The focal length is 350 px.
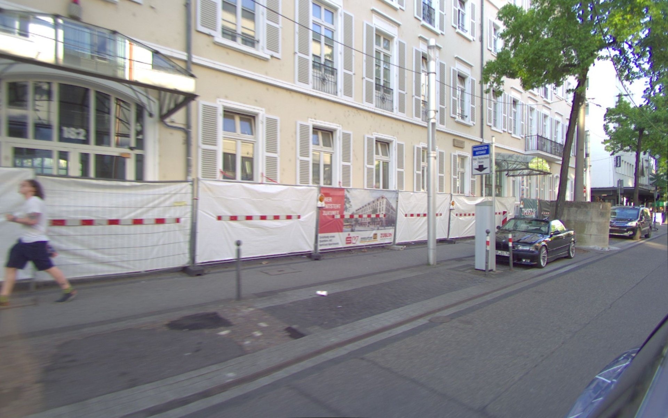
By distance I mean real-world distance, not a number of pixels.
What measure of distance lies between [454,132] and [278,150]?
9833 millimetres

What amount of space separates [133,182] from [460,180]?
47.6 ft

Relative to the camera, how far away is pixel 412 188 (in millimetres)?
14110

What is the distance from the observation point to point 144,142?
7.77 m

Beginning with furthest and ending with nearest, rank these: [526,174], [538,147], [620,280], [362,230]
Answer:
1. [538,147]
2. [526,174]
3. [362,230]
4. [620,280]

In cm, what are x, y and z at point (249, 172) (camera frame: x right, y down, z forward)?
(-220, -85, 955)

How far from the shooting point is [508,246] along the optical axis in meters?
10.1

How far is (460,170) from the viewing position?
55.5 feet

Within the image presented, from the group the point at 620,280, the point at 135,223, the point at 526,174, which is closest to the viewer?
the point at 135,223

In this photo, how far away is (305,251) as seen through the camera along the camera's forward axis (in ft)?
34.0

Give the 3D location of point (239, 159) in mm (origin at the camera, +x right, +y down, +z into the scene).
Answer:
(-2425, -1196, 9338)

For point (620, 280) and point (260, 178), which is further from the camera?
point (260, 178)

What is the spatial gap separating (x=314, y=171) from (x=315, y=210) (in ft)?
4.26

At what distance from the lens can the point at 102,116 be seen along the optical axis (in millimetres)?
12166

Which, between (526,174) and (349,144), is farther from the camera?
(526,174)

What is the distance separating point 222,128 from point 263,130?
111 cm

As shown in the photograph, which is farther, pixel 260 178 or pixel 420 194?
pixel 420 194

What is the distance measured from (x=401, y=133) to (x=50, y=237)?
1145 cm

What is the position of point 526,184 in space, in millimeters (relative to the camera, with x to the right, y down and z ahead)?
(12277, -1252, 21503)

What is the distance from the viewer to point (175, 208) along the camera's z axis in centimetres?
721

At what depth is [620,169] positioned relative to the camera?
39.0 meters

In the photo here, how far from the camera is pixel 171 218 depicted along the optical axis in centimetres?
711

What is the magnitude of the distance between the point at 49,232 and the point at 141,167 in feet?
8.60
